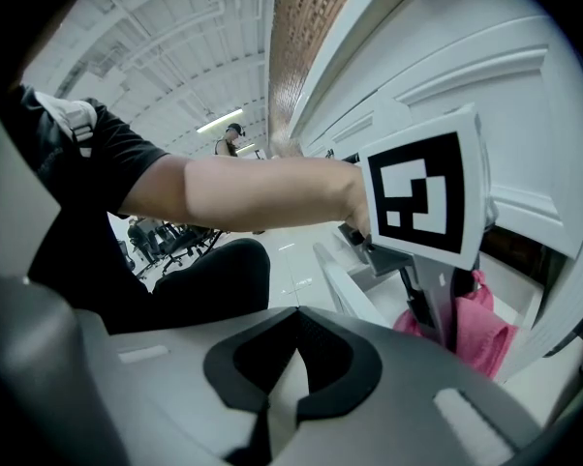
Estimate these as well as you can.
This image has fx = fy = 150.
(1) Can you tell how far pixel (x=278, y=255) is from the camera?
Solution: Somewhere near 128.0 centimeters.
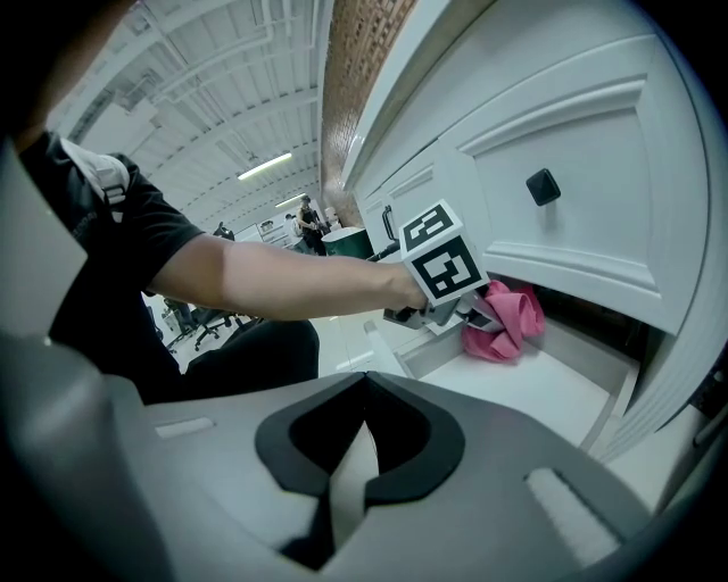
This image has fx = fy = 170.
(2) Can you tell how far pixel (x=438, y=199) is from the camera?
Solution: Somewhere near 28.2 centimeters.
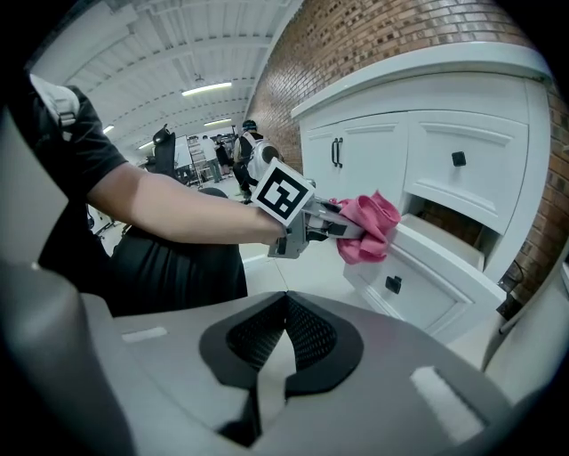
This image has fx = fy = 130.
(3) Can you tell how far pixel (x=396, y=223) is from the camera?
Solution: Somewhere near 17.5 centimeters.
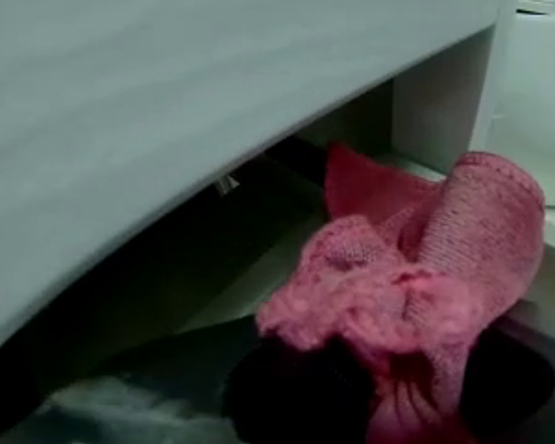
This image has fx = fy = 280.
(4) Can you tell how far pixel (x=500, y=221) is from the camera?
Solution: Somewhere near 6.2 centimeters.
